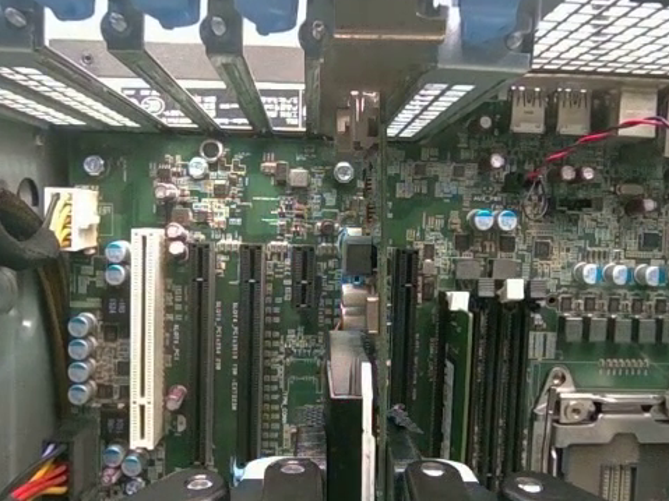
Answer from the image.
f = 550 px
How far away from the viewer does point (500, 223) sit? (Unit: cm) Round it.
Close to 22 cm.
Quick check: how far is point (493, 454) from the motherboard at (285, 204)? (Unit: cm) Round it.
Around 13 cm, point to point.
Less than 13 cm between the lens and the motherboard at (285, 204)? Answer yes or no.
No
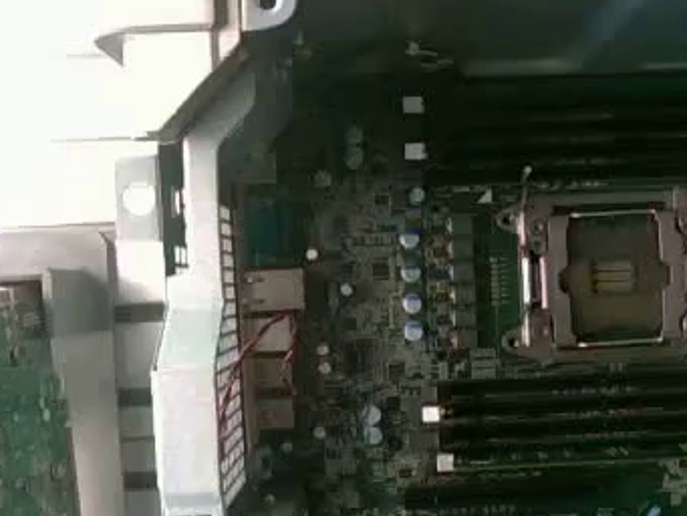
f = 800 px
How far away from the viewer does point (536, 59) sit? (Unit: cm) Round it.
Close to 34 cm.
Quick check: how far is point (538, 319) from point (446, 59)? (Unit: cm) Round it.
Around 12 cm, point to point.
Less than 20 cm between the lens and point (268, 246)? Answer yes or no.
No
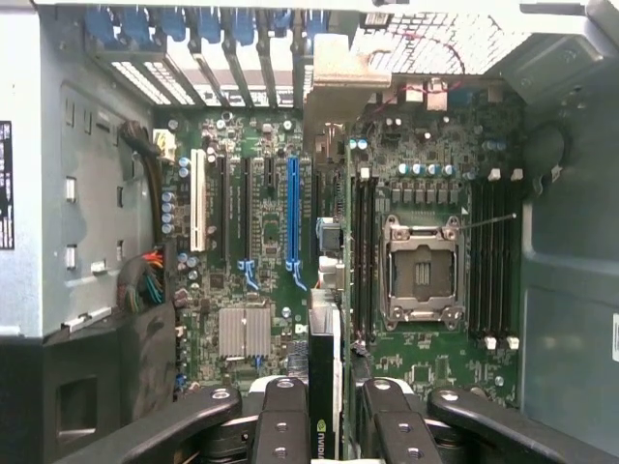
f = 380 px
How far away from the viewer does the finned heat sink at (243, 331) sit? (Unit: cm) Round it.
Close to 33 cm.
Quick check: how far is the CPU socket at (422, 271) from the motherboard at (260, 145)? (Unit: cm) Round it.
Around 18 cm, point to point.
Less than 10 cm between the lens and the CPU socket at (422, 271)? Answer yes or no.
No
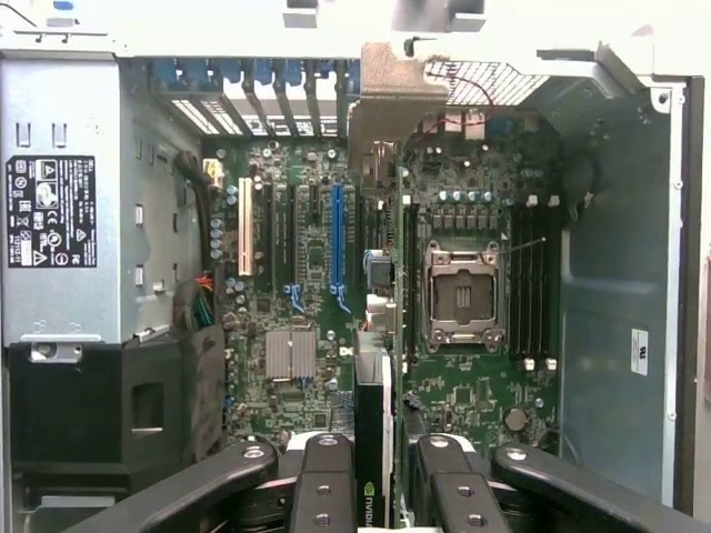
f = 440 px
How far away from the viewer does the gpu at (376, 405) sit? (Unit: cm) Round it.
Close to 12 cm.
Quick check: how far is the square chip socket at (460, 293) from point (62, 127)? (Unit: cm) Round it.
Around 32 cm, point to point.
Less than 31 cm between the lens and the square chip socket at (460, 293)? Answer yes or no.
No
